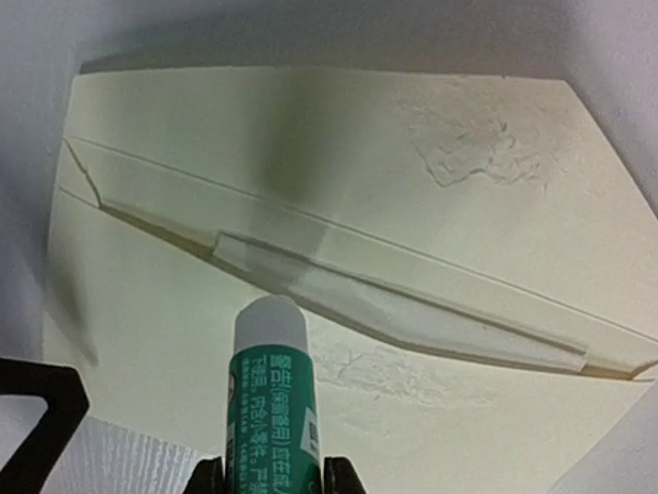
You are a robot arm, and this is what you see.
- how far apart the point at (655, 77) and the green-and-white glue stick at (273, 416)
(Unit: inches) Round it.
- It comes to 5 inches.
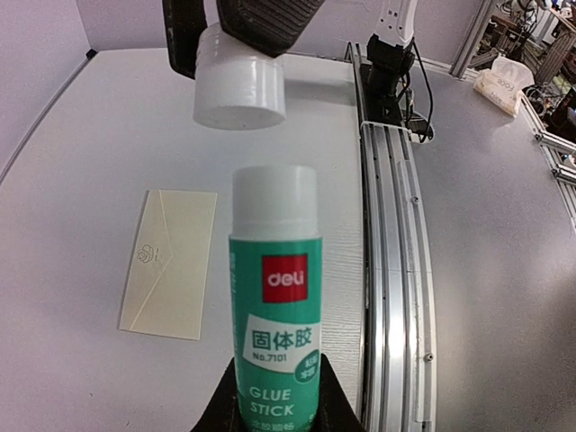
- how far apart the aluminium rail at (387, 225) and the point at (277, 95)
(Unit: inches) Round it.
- It comes to 16 inches.
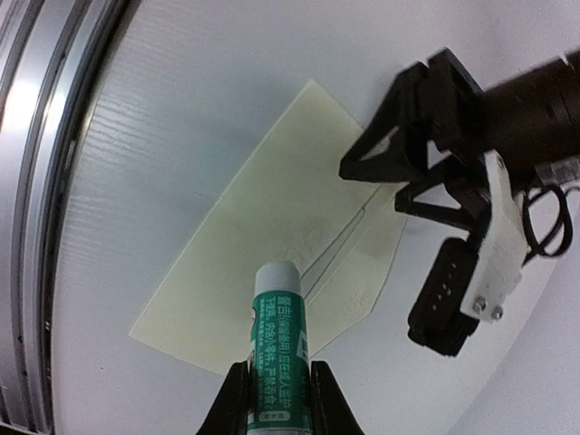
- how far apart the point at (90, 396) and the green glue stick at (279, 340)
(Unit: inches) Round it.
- It comes to 9 inches.
